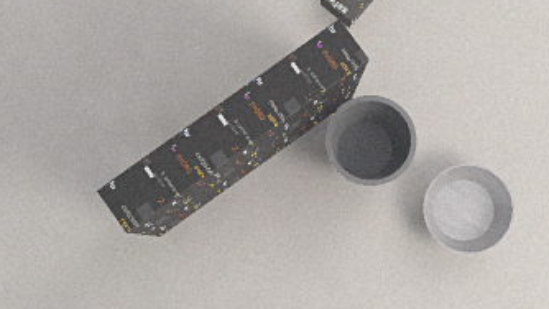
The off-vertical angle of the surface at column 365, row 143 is 90 degrees.
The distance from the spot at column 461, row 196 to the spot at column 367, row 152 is 3.7 inches.
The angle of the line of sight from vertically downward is 8 degrees.
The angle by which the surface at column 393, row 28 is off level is 0 degrees.
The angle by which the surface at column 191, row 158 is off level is 0 degrees.
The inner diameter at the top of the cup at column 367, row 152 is 2.7 inches.
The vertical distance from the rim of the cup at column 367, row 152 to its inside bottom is 1.9 inches.
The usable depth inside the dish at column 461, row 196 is 0.7 inches.
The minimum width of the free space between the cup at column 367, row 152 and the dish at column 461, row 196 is 1.2 inches.
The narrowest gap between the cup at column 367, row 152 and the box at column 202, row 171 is 0.2 inches.
